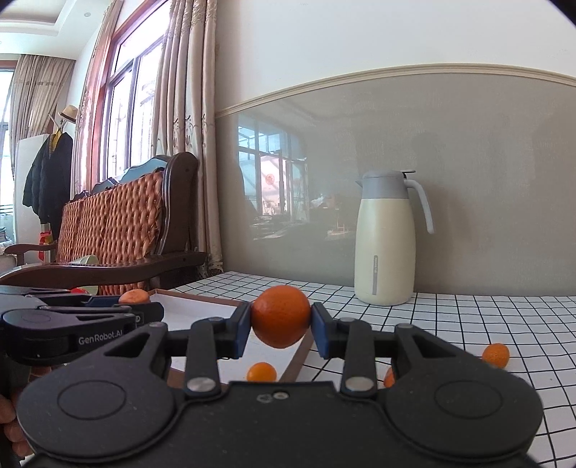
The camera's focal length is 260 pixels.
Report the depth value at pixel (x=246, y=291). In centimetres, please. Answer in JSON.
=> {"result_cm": 65.2}
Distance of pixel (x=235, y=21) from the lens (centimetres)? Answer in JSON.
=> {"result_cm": 81.5}
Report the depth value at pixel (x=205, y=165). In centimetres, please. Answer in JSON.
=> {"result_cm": 85.2}
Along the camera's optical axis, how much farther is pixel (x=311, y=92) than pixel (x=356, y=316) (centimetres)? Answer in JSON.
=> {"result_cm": 20.4}
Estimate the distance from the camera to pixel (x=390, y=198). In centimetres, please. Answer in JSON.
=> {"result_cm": 49.0}
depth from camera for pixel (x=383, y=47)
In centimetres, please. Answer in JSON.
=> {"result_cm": 55.6}
